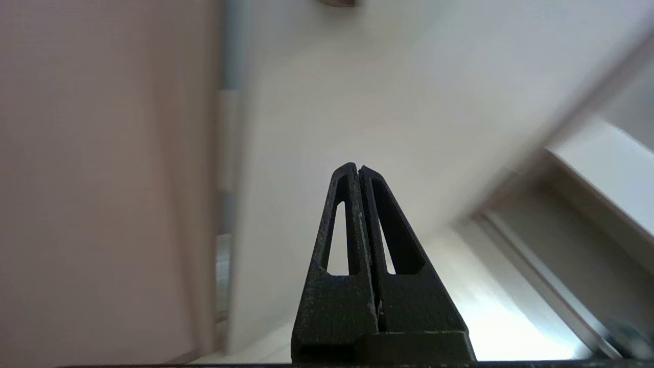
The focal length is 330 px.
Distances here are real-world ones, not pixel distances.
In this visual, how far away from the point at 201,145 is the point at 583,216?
5.213 ft

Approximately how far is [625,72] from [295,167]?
941mm

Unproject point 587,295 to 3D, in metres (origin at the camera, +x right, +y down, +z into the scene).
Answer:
(0.932, 0.376, 1.172)

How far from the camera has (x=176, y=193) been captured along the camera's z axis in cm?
39.9

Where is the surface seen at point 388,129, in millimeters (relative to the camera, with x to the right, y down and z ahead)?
(81, -78, 434)

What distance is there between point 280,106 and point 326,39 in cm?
7.1

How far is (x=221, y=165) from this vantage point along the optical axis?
362mm

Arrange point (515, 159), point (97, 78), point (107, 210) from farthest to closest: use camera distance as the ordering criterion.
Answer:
point (515, 159) → point (107, 210) → point (97, 78)

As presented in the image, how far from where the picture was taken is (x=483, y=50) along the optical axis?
1.344 feet

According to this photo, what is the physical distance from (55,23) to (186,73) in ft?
0.29

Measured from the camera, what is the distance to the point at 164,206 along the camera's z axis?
0.41 metres

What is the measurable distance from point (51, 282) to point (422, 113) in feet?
1.69

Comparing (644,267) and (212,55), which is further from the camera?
(644,267)

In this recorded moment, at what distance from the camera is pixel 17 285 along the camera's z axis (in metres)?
0.38

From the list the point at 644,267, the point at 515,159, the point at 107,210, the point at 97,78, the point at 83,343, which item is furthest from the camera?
the point at 644,267

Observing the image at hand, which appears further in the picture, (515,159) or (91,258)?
(515,159)

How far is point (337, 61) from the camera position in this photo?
0.971 feet

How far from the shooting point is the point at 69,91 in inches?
10.14

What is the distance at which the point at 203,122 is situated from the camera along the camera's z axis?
0.33m

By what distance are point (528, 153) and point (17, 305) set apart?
119.4 cm

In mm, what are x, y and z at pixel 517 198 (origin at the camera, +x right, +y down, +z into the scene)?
(770, 35, 1332)

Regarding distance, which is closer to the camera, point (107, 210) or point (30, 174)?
point (30, 174)

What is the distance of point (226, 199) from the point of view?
0.40m
